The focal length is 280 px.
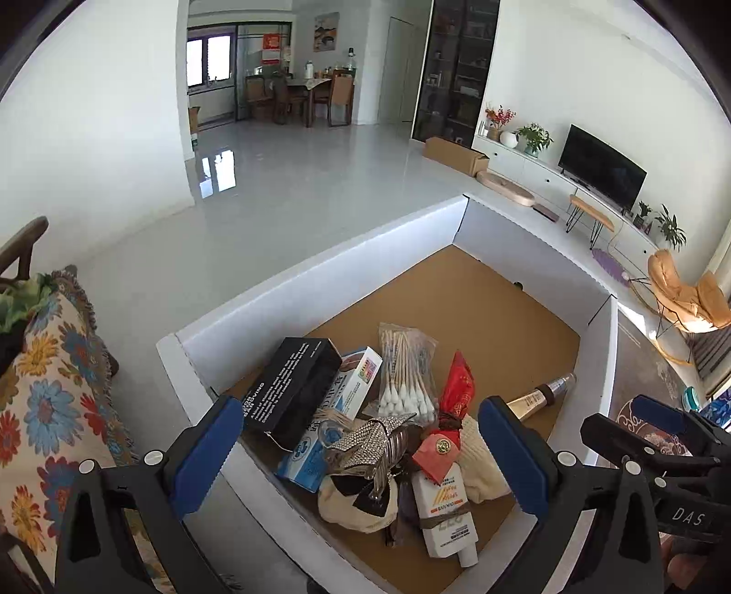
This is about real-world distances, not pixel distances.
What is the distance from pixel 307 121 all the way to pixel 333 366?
4192 millimetres

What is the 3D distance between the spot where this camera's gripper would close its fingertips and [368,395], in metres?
0.136

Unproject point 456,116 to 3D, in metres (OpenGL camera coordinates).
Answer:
(1.097, 2.252, -2.423)

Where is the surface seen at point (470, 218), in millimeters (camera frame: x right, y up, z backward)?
(194, 171, -436)

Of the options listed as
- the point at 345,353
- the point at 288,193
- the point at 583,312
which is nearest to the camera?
the point at 345,353

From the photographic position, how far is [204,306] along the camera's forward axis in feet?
3.481

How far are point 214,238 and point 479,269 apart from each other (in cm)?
141.7

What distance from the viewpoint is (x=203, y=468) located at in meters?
0.066

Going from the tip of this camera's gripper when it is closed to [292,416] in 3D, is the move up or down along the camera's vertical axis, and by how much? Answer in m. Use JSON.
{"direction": "down", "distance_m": 0.045}

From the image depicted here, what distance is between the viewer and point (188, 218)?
1.513 metres

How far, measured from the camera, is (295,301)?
26.2cm

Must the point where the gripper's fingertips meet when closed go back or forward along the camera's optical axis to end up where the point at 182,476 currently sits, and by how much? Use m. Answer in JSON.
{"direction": "back", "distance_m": 0.076}

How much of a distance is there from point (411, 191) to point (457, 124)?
1479 millimetres

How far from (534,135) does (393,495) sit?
3162 mm

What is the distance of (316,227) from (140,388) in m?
1.211

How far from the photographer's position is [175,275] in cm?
115.7

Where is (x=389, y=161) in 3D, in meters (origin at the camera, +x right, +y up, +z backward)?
(0.300, 1.524, -2.434)

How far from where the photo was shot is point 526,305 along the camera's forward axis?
0.399 metres

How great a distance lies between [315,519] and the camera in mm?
186

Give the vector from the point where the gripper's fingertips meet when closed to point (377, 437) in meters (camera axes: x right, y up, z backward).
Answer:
(0.012, -0.042, -0.037)

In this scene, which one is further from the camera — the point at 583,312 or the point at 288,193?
the point at 288,193

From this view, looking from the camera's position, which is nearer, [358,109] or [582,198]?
[582,198]

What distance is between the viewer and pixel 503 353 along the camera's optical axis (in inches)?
12.99

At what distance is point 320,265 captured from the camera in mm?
257

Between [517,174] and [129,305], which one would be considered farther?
[517,174]

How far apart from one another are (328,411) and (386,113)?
4.860 metres

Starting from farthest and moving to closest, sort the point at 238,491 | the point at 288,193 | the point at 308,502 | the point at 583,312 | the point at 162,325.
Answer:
the point at 288,193 → the point at 162,325 → the point at 583,312 → the point at 308,502 → the point at 238,491
